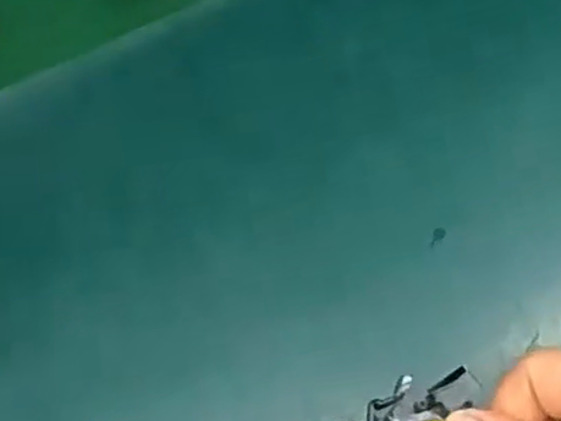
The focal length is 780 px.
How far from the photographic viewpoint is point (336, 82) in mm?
443

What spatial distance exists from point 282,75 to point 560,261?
7.07 inches

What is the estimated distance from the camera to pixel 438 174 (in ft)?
1.362

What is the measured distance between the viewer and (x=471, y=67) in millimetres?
444

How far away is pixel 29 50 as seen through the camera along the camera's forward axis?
0.514 meters

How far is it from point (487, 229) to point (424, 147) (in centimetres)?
5.6

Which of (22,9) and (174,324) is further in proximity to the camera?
(22,9)

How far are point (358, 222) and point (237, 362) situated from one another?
0.310 feet

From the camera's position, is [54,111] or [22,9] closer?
[54,111]

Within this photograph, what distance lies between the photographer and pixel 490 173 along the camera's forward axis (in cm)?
41.4

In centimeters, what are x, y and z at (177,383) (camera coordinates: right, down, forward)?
(-5.1, 8.5, 38.7)

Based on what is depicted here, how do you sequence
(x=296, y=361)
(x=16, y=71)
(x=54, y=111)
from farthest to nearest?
(x=16, y=71)
(x=54, y=111)
(x=296, y=361)

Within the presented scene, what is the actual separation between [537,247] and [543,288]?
0.84 inches

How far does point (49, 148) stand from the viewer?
0.417 m

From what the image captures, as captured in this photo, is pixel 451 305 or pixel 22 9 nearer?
pixel 451 305

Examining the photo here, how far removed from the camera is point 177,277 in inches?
15.94

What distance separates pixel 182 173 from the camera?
1.402ft

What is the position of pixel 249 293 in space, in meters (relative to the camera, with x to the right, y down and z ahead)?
(-0.016, 0.042, 0.398)

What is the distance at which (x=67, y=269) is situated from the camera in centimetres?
40.8

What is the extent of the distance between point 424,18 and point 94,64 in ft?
0.641

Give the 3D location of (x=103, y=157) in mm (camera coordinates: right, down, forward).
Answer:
(-97, -29, 423)

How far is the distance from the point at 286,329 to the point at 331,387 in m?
0.035

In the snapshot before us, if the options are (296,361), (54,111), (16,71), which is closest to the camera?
(296,361)
